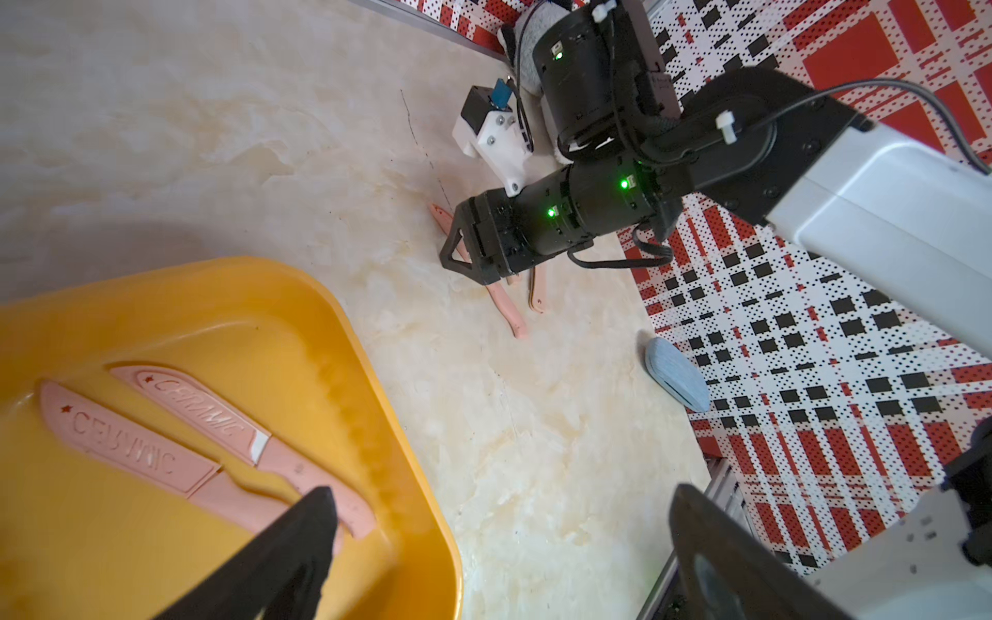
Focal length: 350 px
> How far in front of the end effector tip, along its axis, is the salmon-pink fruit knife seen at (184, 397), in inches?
It's 3.8 inches.
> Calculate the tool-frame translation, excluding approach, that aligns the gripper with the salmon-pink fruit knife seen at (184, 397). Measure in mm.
Shift 185 millimetres to the left and 48 millimetres down.
